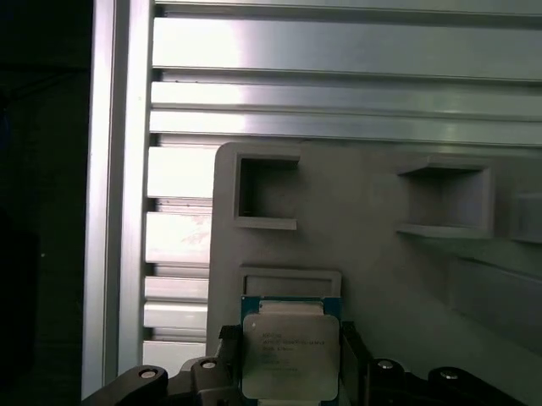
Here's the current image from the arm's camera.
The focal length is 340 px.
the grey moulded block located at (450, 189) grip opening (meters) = 0.047
